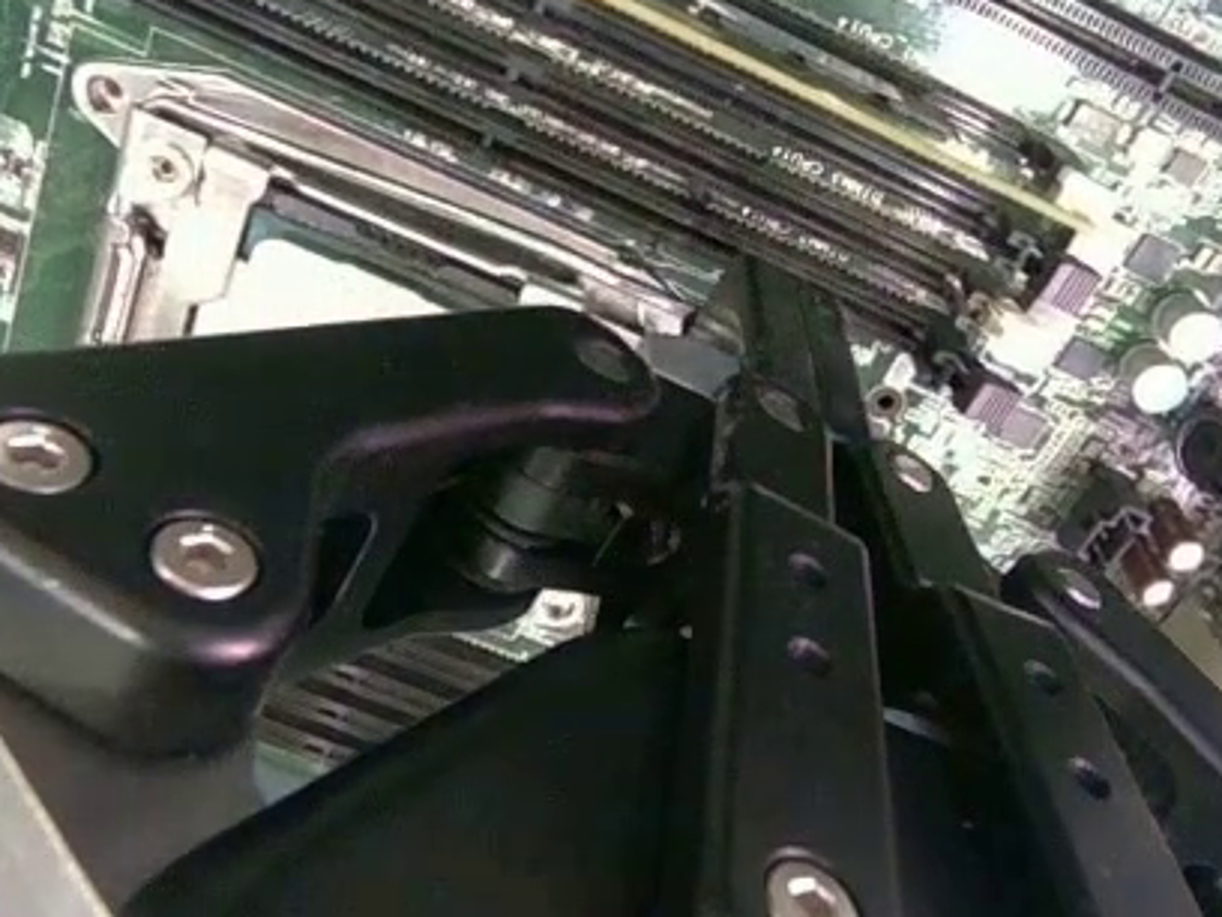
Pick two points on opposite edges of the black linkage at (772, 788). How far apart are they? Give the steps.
True size ≈ 1.3 cm
Edges: (675, 788), (888, 788)
Size in pixels = 888 - 675 = 213 px
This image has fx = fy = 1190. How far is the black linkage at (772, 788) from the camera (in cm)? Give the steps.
Distance = focal length · true size / size in pixels = 1190 · 1.3 / 213 = 7.3 cm
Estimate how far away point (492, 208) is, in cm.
17.7
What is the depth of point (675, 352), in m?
0.133
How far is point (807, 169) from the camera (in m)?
0.173
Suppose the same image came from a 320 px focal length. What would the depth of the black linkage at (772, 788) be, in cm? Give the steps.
Distance = focal length · true size / size in pixels = 320 · 1.3 / 213 = 2.0 cm
